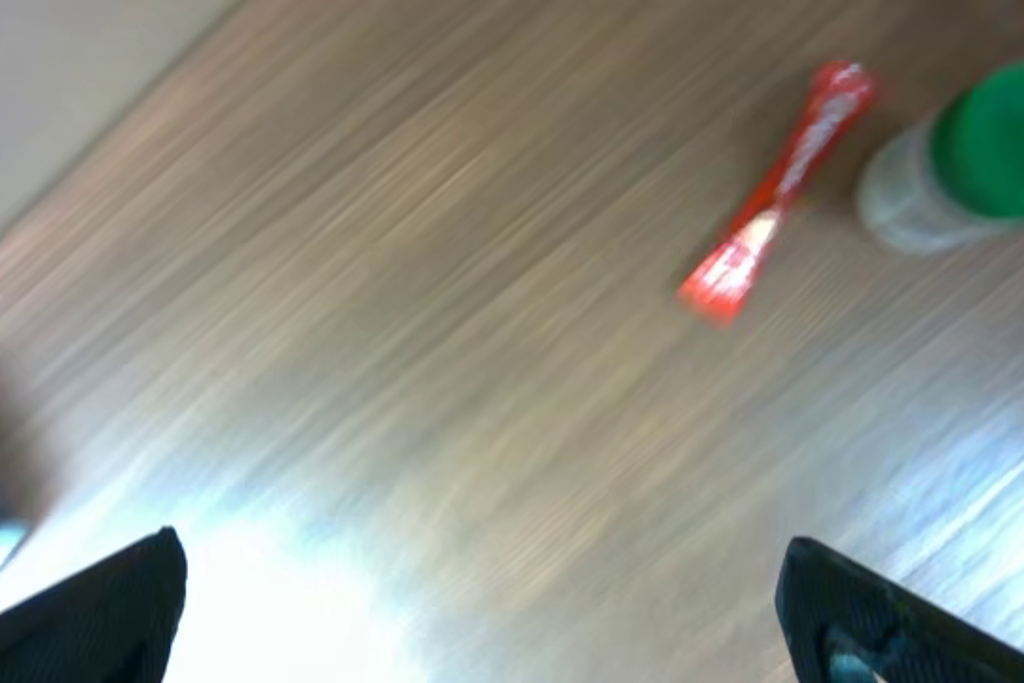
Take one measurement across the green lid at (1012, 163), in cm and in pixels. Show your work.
Physical span: about 6.0 cm
Edges: (1012, 67), (1012, 217)
Span in pixels = 217 - 67 = 150 px
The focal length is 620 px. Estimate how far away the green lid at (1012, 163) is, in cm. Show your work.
Depth = focal length * physical span / span in pixels = 620 * 6.0 / 150 = 24.8 cm
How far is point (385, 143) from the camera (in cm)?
38.0
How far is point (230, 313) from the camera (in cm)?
38.1
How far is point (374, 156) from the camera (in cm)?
38.0
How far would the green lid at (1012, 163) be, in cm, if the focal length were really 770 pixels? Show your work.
Depth = focal length * physical span / span in pixels = 770 * 6.0 / 150 = 30.8 cm
